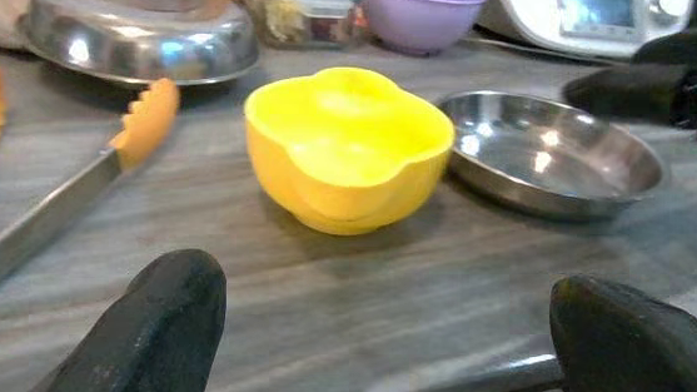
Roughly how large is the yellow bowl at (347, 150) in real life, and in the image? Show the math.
Actual span ≈ 10.9 cm
Edges: (255, 173), (452, 125)
Span in the image = √((452 - 255)² + (173 - 125)²) = 203 px
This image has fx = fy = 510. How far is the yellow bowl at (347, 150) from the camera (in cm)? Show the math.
Depth = focal length · actual span / span in the image = 510 · 10.9 / 203 = 27.4 cm
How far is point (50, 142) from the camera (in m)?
0.301
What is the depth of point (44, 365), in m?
0.185
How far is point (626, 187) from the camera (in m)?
0.330
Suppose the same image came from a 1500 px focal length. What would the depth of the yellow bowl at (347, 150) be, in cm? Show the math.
Depth = focal length · actual span / span in the image = 1500 · 10.9 / 203 = 80.5 cm
